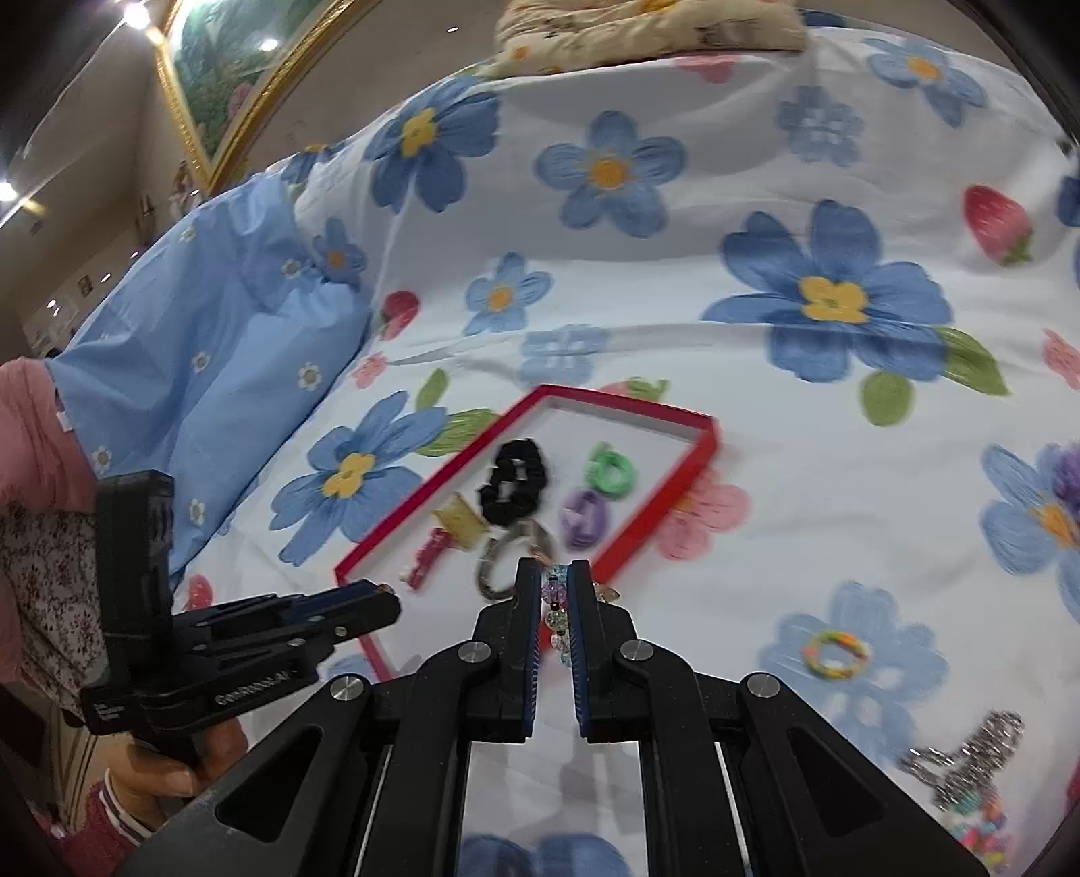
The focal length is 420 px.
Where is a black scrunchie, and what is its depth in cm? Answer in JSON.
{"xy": [519, 458], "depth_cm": 37.5}
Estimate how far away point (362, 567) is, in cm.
36.1
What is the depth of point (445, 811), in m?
0.04
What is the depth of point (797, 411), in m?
0.28
